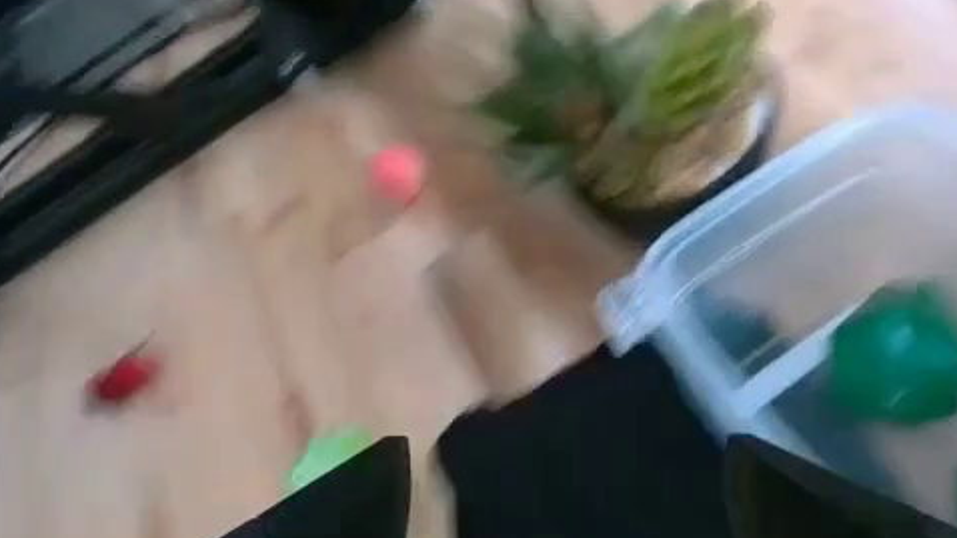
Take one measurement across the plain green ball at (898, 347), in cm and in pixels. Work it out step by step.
Actual span: about 5.1 cm
Endpoints: (898, 287), (898, 425)
Span in the image = 425 - 287 = 138 px
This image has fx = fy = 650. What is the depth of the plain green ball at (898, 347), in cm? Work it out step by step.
Distance from the camera = focal length * actual span / span in the image = 650 * 5.1 / 138 = 24.0 cm
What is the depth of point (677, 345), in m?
0.202
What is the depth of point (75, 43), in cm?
282.3
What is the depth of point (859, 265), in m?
0.281
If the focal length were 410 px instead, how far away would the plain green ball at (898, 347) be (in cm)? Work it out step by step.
Distance from the camera = focal length * actual span / span in the image = 410 * 5.1 / 138 = 15.2 cm
